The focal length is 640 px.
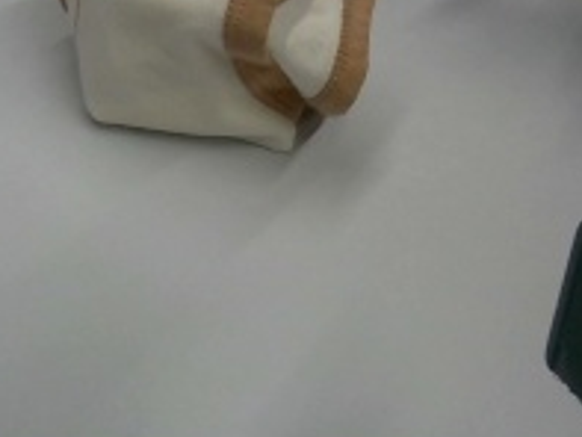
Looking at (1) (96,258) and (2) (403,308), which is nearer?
(1) (96,258)

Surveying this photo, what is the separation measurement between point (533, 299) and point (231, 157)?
106 millimetres

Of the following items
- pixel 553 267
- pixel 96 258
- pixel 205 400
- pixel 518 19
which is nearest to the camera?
pixel 205 400

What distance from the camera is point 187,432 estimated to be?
0.14 metres

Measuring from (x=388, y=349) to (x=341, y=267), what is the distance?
3.1cm

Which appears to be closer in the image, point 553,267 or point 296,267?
point 296,267

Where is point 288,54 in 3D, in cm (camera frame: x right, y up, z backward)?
(-0.2, 4.7, -19.1)

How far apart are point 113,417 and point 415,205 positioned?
0.440 ft

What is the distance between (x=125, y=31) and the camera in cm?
18.7

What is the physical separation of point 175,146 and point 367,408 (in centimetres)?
10.9

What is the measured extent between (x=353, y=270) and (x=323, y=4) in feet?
0.27

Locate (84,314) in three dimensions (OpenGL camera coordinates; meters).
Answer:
(-0.052, -0.024, -0.154)

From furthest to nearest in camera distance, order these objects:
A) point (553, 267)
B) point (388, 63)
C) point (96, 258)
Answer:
point (388, 63) > point (553, 267) > point (96, 258)

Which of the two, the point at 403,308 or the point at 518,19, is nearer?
the point at 403,308

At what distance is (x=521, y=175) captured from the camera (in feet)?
0.88

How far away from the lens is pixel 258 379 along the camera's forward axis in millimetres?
156

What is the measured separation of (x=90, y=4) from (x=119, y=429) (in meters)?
0.13

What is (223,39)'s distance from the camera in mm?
181

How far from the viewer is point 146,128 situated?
211 millimetres

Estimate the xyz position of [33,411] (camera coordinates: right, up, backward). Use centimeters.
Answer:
(-5.6, -4.2, -13.0)

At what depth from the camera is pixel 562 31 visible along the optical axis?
401mm

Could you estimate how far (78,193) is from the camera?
7.34 inches

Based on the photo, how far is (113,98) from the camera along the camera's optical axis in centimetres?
19.8
